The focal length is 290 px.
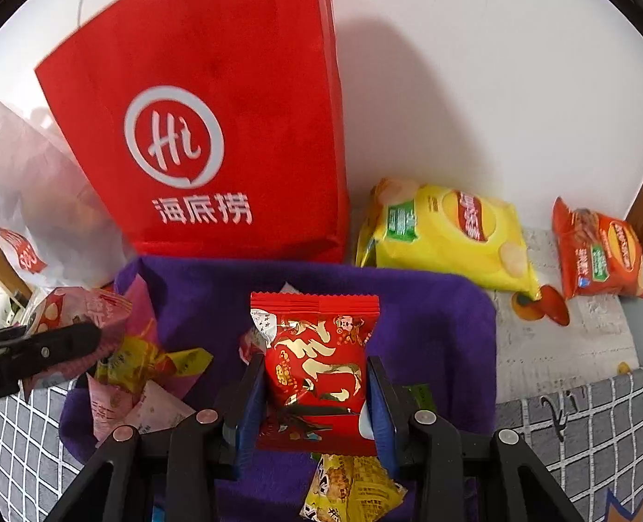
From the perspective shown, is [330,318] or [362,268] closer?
[330,318]

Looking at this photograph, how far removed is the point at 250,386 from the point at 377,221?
19.5cm

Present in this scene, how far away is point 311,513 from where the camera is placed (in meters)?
0.117

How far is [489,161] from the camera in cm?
26.7

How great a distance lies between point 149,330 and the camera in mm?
180

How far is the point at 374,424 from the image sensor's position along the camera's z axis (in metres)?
0.085

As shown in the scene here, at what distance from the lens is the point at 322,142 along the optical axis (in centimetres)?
15.9

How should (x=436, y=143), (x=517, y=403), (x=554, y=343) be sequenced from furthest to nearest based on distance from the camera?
(x=436, y=143) > (x=554, y=343) > (x=517, y=403)

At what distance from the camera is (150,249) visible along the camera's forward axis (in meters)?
0.264

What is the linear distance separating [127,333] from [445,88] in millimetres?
342

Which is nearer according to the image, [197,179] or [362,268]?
[197,179]

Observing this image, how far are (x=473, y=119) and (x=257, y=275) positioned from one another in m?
0.266

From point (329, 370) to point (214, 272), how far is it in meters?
0.189

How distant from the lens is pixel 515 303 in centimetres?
23.6

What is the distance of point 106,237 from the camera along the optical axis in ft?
0.853

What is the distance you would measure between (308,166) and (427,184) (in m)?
0.162

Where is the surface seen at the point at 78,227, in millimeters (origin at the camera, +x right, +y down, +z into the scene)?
(-263, -46, 228)

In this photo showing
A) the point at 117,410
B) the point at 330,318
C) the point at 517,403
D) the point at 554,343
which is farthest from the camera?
the point at 554,343

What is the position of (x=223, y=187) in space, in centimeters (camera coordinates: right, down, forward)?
(-7.1, -5.5, 19.5)

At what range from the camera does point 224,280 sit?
10.06 inches

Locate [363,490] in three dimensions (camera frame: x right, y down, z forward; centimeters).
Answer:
(2.0, 10.1, 9.6)

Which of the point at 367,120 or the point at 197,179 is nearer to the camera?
the point at 197,179

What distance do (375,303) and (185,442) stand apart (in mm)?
93
